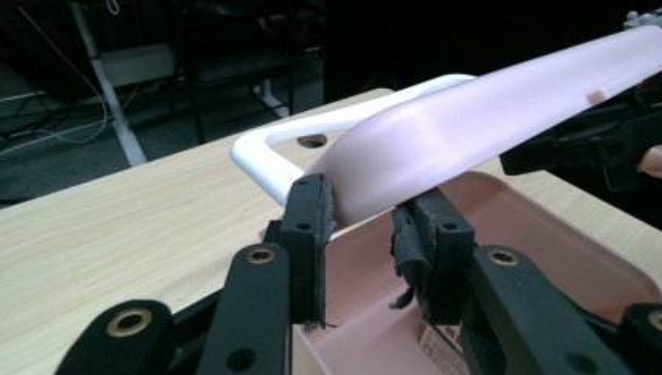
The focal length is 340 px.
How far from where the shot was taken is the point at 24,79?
5.487 feet

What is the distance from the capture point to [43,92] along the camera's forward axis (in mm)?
1707

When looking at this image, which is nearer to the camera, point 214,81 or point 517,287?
point 517,287

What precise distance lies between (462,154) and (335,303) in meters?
0.238

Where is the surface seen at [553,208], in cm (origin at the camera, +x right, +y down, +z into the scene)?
(30.0, 2.8, 45.8)

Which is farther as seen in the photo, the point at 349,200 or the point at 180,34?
the point at 180,34

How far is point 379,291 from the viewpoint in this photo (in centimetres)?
33.1

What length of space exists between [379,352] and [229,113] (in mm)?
1745

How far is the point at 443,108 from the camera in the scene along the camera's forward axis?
0.095 m

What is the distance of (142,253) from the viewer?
37.8 centimetres

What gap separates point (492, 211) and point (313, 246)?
278 mm

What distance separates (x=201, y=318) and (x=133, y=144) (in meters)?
1.717

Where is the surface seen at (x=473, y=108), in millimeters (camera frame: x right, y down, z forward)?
(41, -23, 98)

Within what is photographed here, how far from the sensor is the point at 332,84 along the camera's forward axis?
4.794 ft

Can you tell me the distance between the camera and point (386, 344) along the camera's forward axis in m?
0.310

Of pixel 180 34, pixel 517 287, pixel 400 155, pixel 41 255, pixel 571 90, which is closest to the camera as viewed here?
pixel 517 287

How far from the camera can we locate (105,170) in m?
1.451

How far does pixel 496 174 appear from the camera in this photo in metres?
0.516

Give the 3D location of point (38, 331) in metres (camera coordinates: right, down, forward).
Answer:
(-0.264, 0.130, 0.309)

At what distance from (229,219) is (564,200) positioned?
1.486 feet

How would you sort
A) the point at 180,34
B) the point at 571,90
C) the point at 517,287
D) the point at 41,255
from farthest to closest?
the point at 180,34
the point at 41,255
the point at 571,90
the point at 517,287

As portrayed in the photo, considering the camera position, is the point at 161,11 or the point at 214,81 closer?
the point at 214,81

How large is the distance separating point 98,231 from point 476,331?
17.52 inches
